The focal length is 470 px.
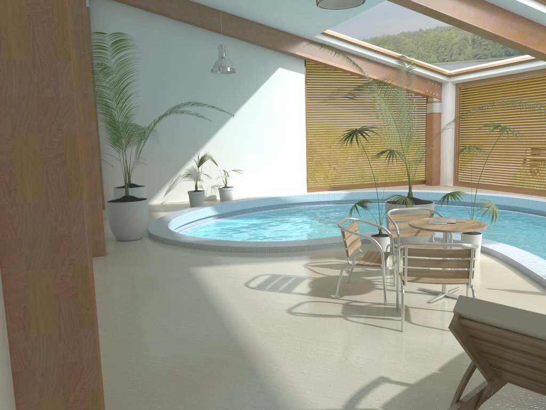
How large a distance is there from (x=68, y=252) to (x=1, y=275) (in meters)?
0.23

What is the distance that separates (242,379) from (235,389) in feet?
0.43

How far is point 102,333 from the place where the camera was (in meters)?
3.94

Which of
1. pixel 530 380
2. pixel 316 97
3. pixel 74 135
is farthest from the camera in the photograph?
pixel 316 97

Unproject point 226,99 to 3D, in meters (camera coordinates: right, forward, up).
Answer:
(-1.21, 12.29, 2.74)

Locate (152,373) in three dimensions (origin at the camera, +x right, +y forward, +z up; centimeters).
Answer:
(-83, 323, -115)

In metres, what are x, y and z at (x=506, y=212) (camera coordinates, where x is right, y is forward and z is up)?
(5.34, 10.79, -0.18)

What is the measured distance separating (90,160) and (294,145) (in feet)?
24.2

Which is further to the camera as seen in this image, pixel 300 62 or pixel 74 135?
pixel 300 62

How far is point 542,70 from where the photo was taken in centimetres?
1111

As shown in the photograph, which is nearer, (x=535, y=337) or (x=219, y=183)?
(x=535, y=337)

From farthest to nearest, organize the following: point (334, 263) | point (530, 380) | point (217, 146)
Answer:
point (217, 146)
point (334, 263)
point (530, 380)

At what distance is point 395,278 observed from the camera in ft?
16.2

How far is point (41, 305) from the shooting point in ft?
5.80

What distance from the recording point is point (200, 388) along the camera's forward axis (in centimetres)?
302

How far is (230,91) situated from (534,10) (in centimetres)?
698

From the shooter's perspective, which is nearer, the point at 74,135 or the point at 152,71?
the point at 74,135

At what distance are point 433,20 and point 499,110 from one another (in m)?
7.42

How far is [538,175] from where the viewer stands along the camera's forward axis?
1172cm

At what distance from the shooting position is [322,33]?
1220cm

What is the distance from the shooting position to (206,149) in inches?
483

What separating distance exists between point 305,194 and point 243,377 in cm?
963

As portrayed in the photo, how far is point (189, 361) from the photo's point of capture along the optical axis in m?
3.41
